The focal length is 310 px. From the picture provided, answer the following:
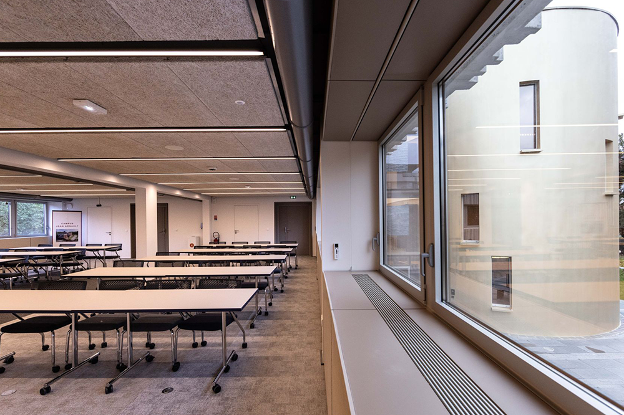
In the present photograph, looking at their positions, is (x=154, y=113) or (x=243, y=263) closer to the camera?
(x=154, y=113)

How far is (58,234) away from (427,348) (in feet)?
57.8

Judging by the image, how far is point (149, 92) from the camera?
2.72m

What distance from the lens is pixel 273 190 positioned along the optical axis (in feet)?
40.4

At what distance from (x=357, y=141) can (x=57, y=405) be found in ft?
12.2

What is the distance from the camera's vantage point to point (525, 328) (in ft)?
3.67

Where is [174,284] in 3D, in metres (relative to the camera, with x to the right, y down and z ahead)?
(-1.86, 1.04, 4.18)

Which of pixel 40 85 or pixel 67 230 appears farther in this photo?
pixel 67 230

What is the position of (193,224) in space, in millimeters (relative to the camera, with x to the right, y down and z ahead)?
(-5742, 833, 15016)

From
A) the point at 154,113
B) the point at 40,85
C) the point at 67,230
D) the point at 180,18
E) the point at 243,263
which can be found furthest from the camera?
the point at 67,230

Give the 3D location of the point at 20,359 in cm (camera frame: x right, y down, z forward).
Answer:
(-343, 179, 364)

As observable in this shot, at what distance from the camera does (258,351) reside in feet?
12.3

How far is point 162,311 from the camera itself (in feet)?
9.70

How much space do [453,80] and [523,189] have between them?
90 cm

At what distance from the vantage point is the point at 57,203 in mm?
15023

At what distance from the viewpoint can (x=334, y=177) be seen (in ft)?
11.1

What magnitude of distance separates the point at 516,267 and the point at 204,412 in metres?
2.60

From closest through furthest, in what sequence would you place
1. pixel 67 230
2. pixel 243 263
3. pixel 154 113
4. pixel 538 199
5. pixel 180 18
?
pixel 538 199
pixel 180 18
pixel 154 113
pixel 243 263
pixel 67 230

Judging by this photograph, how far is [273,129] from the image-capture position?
13.0 feet

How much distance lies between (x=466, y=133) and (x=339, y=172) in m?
1.85

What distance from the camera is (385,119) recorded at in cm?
270

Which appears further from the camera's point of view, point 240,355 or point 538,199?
point 240,355

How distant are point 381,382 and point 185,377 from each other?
2.82 m
